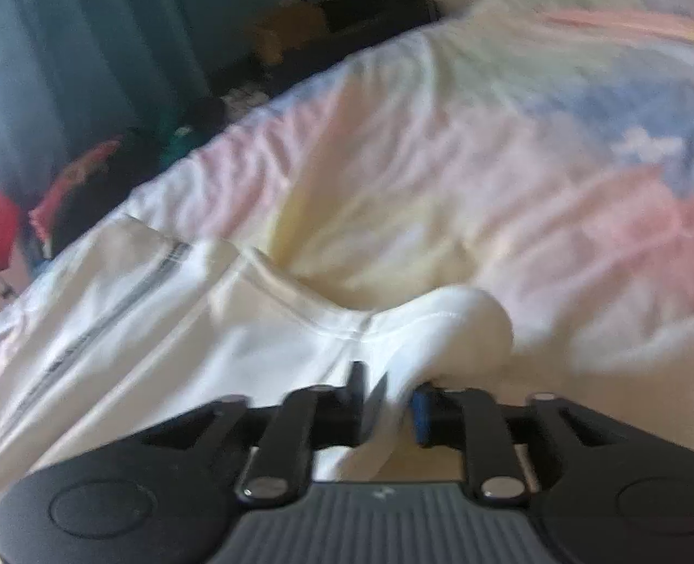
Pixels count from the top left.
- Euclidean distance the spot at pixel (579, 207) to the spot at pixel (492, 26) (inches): 22.0
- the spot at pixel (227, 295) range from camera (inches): 12.4
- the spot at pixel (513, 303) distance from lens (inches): 9.0
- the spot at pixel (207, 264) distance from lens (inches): 13.2
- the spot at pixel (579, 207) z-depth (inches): 10.1
